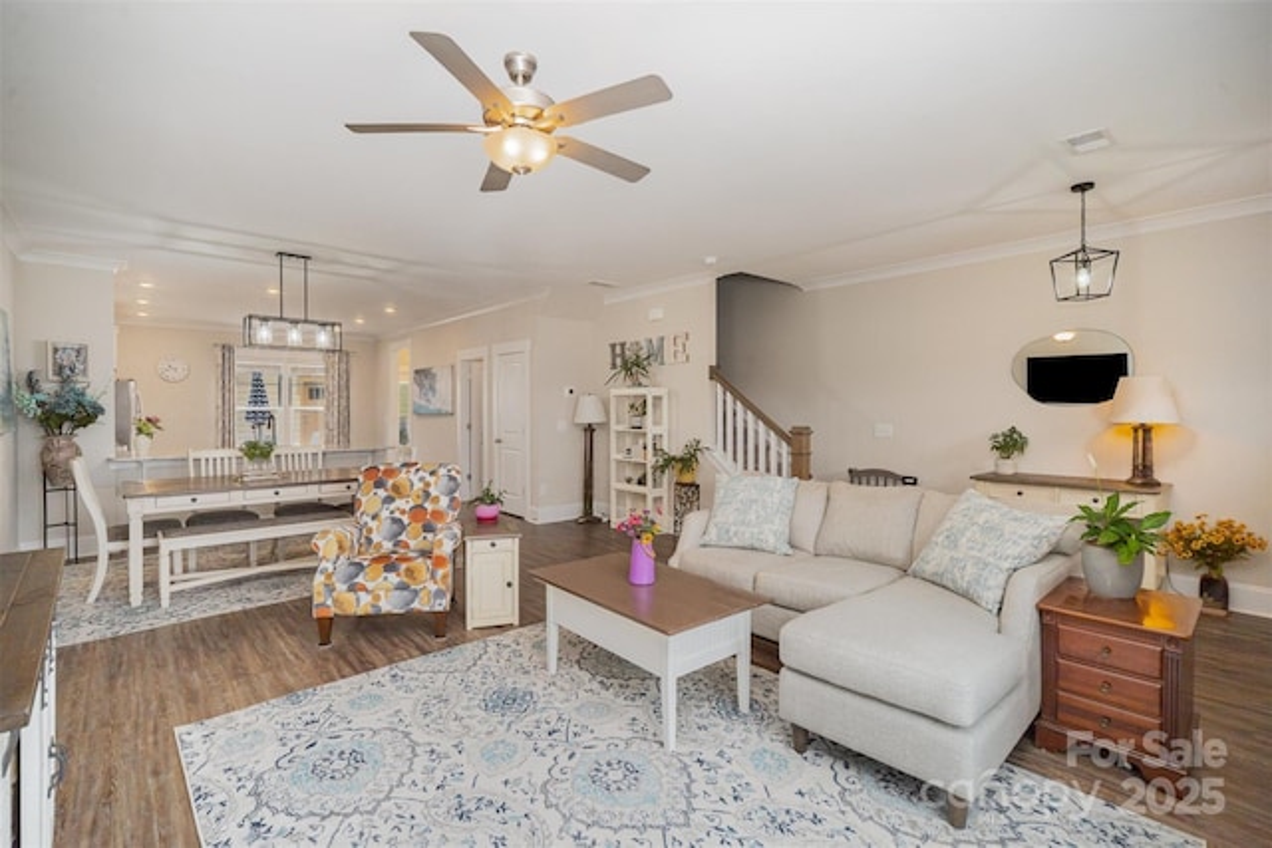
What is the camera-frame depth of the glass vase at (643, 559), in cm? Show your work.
Opposite edges: (641, 538), (641, 587)
Physical span across the view: about 23.1 cm
Span in the image = 587 - 538 = 49 px
Focal length: about 610 px
Depth = focal length * physical span / span in the image = 610 * 23.1 / 49 = 287.6 cm
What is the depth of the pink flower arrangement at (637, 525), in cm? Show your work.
Opposite edges: (615, 527), (660, 527)
Physical span across the view: about 22.0 cm
Span in the image = 660 - 615 = 45 px
Depth = focal length * physical span / span in the image = 610 * 22.0 / 45 = 298.2 cm
